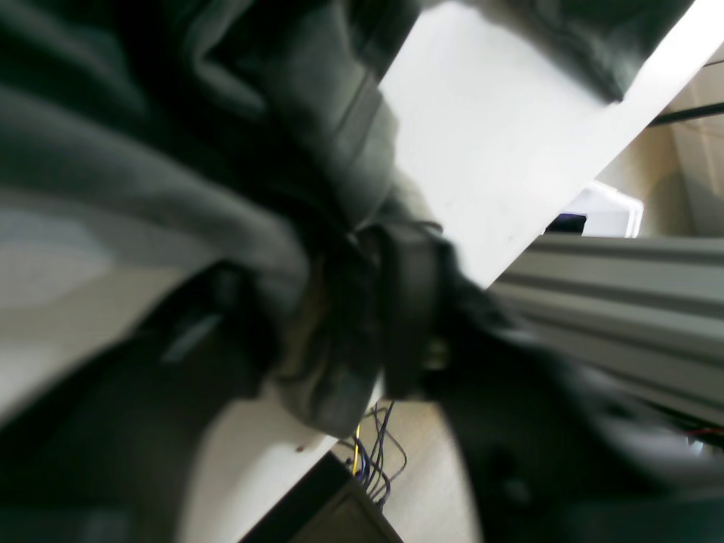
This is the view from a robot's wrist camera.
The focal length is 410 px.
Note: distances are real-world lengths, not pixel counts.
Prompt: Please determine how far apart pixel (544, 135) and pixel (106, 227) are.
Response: ~5.4 inches

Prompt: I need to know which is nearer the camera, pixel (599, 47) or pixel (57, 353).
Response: pixel (57, 353)

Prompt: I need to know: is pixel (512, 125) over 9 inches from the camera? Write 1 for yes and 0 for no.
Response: 0

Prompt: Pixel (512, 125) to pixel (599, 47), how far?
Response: ~1.8 inches

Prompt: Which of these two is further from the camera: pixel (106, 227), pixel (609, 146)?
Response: pixel (609, 146)

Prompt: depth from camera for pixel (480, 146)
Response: ~5.2 inches

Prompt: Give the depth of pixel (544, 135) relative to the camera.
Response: ~5.7 inches

